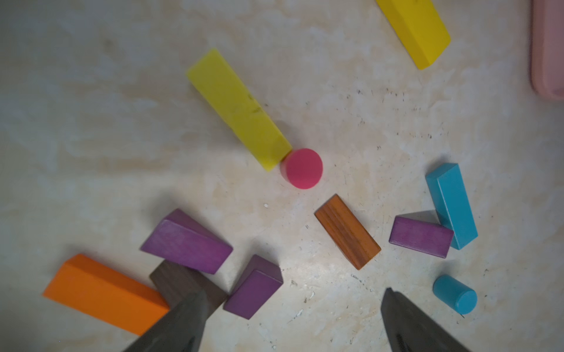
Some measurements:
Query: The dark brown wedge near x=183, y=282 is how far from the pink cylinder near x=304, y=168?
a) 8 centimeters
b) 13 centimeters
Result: b)
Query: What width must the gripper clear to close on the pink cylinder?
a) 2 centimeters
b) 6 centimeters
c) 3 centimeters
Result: c)
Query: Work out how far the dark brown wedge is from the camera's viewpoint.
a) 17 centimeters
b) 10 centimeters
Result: a)
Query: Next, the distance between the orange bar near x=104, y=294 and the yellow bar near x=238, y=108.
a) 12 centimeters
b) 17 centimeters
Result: b)
